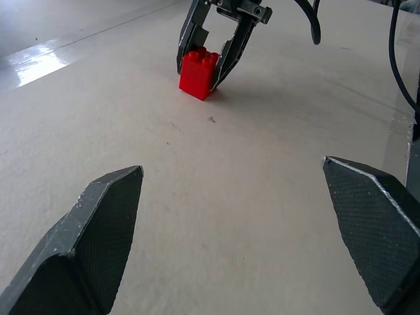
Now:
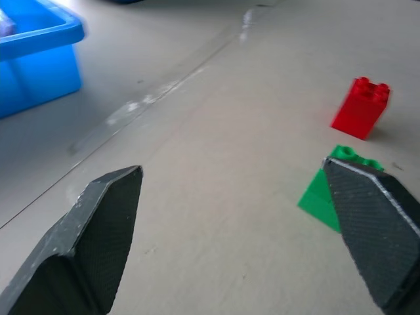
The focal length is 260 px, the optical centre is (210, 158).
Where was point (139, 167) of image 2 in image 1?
on the gripper
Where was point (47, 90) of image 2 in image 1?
out of view
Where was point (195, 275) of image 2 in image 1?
out of view
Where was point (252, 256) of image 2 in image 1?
[27, 156]
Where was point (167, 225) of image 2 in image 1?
out of view
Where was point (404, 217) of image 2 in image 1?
on the gripper
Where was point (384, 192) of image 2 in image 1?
on the gripper
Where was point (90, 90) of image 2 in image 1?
out of view
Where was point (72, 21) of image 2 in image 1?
out of view
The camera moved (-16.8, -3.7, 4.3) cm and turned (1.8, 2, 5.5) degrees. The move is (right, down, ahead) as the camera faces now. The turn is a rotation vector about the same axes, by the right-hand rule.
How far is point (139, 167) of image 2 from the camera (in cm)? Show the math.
In image 1: it moves with the camera, so can't triangulate
Depth by eye ~ 9.6 cm
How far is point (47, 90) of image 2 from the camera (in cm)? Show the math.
In image 1: out of view, so can't triangulate
Depth by eye ~ 22.4 cm
